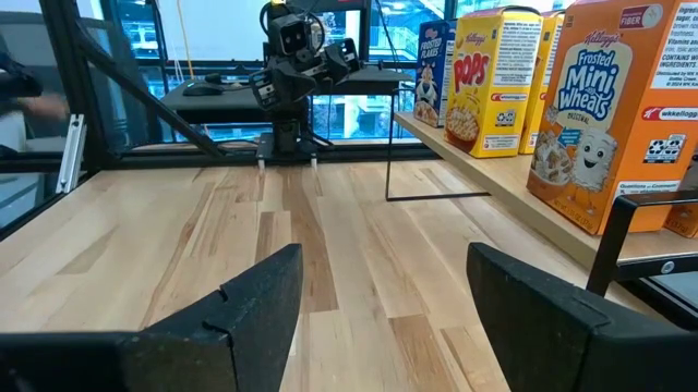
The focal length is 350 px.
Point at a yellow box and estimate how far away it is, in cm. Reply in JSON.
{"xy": [497, 33], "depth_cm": 28.2}
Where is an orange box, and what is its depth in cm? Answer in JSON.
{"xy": [618, 119], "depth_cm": 17.8}
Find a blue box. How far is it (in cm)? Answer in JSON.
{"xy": [437, 32], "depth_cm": 42.7}
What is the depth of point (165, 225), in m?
0.49
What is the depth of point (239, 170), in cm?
70.8
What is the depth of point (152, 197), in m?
0.58
